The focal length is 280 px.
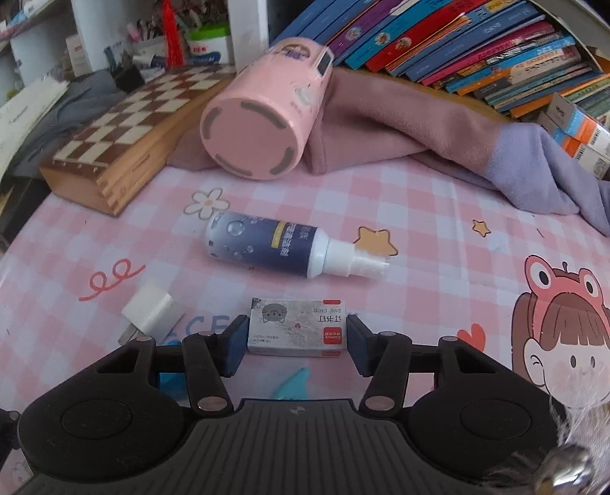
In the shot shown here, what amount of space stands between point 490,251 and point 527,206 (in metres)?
0.10

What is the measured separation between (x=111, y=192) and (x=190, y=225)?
0.08 meters

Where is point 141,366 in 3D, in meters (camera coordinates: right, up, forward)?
(-0.042, -0.031, 0.066)

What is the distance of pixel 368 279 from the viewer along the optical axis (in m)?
0.19

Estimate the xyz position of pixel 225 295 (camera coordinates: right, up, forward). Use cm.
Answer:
(-4.5, -2.7, 18.0)

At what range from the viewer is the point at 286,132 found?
0.618ft

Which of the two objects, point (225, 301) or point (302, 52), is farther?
point (302, 52)

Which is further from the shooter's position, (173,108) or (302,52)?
(173,108)

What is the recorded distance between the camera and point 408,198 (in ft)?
0.76

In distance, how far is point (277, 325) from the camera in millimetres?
139

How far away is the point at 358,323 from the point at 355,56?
355mm

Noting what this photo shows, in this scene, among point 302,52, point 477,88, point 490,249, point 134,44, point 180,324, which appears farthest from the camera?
point 134,44

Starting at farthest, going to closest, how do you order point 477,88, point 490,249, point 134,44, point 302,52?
1. point 134,44
2. point 477,88
3. point 302,52
4. point 490,249

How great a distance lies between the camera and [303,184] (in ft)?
0.79

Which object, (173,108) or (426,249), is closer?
(426,249)

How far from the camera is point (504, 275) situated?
184mm

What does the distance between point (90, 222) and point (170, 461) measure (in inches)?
10.31

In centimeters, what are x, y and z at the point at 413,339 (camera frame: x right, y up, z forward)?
(7.3, -5.3, 16.0)

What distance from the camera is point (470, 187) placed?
0.24 m

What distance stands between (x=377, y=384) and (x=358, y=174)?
0.711 feet

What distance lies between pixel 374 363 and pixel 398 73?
374mm

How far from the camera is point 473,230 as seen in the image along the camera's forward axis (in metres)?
0.21

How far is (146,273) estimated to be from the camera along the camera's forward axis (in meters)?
0.19
